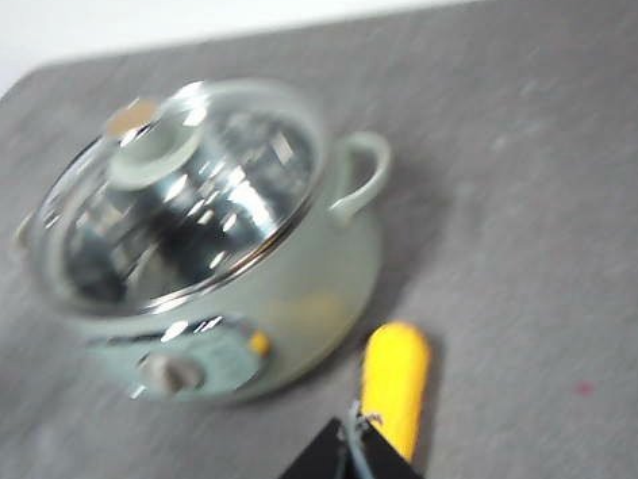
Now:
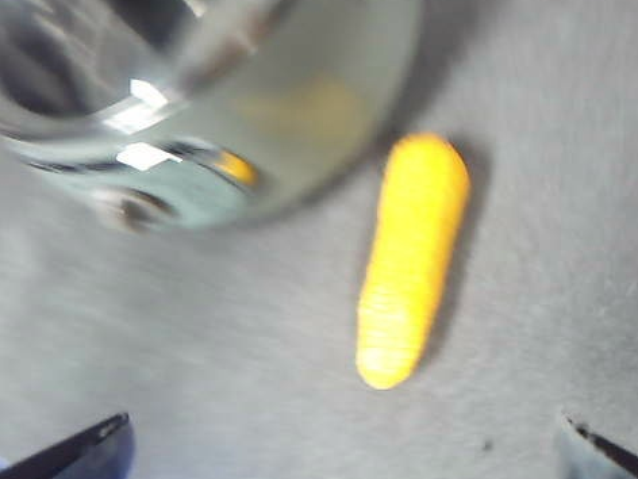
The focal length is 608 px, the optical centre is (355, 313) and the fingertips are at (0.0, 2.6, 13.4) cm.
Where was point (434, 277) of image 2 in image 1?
[413, 424]
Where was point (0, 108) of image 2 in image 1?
[72, 299]
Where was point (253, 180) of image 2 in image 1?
[267, 352]
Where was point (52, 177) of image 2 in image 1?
[108, 353]
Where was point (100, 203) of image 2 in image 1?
[147, 368]
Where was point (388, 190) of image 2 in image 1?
[370, 363]
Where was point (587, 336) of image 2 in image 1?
[535, 459]
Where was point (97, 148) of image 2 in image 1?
[152, 322]
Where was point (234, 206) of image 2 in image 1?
[251, 373]
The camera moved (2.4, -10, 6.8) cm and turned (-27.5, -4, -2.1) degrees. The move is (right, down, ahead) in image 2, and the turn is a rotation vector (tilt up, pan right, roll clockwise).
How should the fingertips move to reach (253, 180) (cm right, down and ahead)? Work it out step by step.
Same point in image 1: (267, 352)
Lens distortion: small
Corrected for the turn = (267, 352) rotated by (27.5, 4, 2.1) degrees = (309, 42)
Disparity in y = 42 - 180 = -138 px
Pixels from centre = 42 - 313 = -271 px
Depth = (focal length · move down - pixels from centre · move ahead) / disparity = (608 · (-10) - (-271) · 6.8) / (-138) = (-6080 - (-1842.8)) / (-138) = -4237.2 / (-138) = 30.7 cm
Right of the camera = (x - centre x) · depth / focal length = (253 - 355) · 30.7 / 608 = -5.2 cm
Down from the camera = (y - centre y) · depth / focal length = (180 - 313) · 30.7 / 608 = -6.7 cm
From the fingertips = (right, down, depth) - fingertips = (-5.2, -6.7, 30.7) - (0.0, 2.6, 13.4) = (-5.2, -9.3, 17.3) cm
If I closed now, would that point be between the fingertips? no
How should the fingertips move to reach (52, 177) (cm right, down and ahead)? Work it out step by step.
Same point in image 1: (108, 353)
Lens distortion: small
Corrected for the turn = (108, 353) rotated by (27.5, 4, 2.1) degrees = (141, 39)
Disparity in y = 39 - 177 = -138 px
Pixels from centre = 39 - 313 = -274 px
Depth = (focal length · move down - pixels from centre · move ahead) / disparity = (608 · (-10) - (-274) · 6.8) / (-138) = (-6080 - (-1863.2)) / (-138) = -4216.8 / (-138) = 30.6 cm
Right of the camera = (x - centre x) · depth / focal length = (52 - 355) · 30.6 / 608 = -15.2 cm
Down from the camera = (y - centre y) · depth / focal length = (177 - 313) · 30.6 / 608 = -6.8 cm
From the fingertips = (right, down, depth) - fingertips = (-15.2, -6.8, 30.6) - (0.0, 2.6, 13.4) = (-15.2, -9.4, 17.2) cm
If I closed now, would that point be between the fingertips? no
